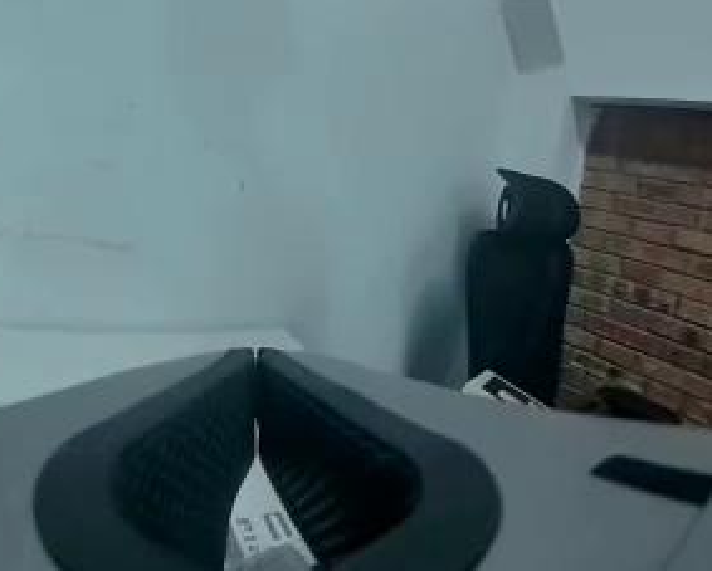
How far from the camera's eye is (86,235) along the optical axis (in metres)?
0.445

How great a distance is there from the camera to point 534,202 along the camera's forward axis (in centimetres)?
89.7

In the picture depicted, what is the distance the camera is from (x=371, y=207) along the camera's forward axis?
2.584 feet

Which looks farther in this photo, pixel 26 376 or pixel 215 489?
pixel 26 376

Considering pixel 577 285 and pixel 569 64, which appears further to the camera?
pixel 577 285

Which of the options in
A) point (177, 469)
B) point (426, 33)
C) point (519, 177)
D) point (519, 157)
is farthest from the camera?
point (519, 157)

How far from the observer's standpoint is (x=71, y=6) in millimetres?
306

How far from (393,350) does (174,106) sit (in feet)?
2.534

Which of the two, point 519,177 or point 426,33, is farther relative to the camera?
point 519,177

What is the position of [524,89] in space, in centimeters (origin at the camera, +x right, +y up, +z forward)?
(53.9, 54.8, 105.4)

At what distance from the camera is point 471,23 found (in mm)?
843

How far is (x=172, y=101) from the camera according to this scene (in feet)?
1.483

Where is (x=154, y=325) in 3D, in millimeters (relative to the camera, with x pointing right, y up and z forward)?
(-310, -79, 566)

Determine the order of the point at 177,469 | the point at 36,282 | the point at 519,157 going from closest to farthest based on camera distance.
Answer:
the point at 177,469 → the point at 36,282 → the point at 519,157

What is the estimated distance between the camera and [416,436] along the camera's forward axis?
79 millimetres

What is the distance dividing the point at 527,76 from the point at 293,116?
847 millimetres

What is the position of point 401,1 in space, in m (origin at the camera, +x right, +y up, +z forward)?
(0.129, 0.577, 0.667)

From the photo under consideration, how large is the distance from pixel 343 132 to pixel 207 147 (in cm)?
27.2

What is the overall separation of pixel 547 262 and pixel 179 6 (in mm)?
1009

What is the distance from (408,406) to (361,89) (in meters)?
0.701

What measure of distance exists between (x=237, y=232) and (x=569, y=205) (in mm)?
868

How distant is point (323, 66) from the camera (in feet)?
1.962

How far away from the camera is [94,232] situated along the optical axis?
0.450m
